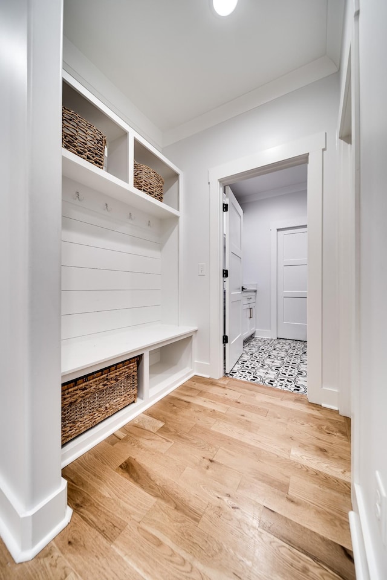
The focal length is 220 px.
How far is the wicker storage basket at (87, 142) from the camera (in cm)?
139.1
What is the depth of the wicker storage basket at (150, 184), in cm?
193.0
